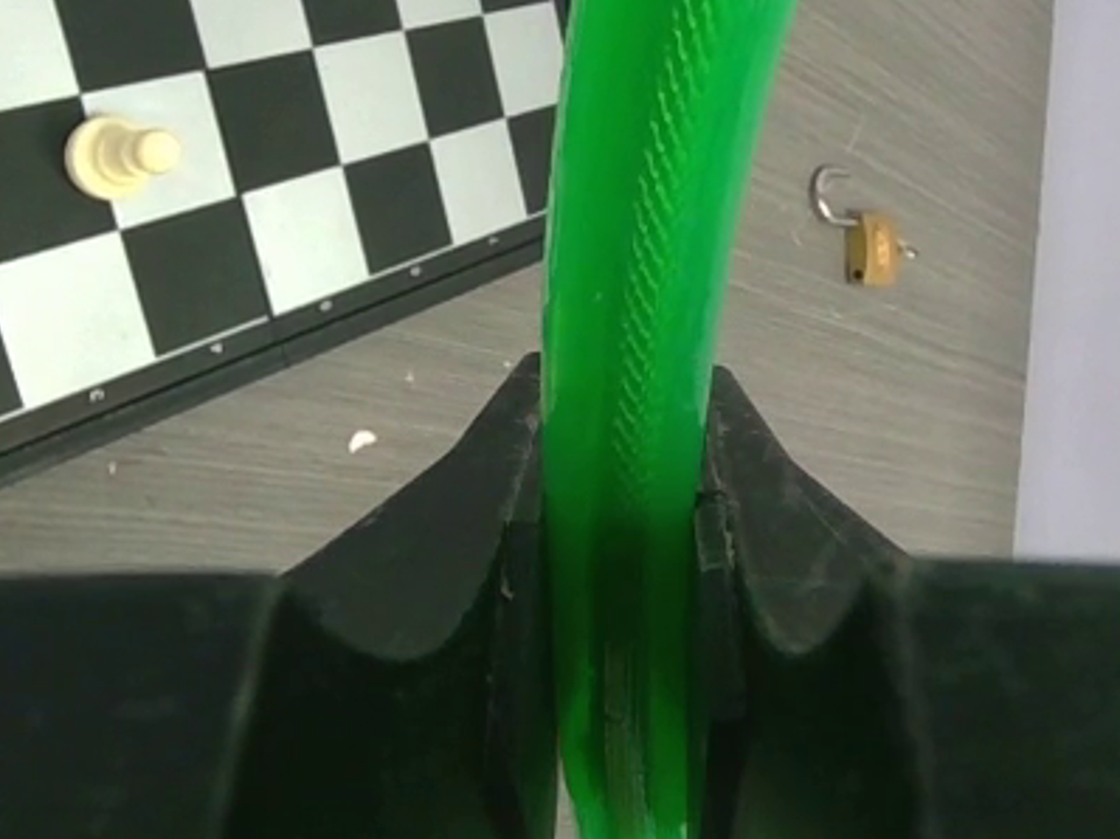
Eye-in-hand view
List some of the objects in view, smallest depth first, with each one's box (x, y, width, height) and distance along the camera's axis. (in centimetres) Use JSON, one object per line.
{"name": "beige chess piece", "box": [65, 115, 115, 85], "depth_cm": 29.9}
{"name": "brass padlock", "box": [847, 211, 56, 76], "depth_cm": 62.2}

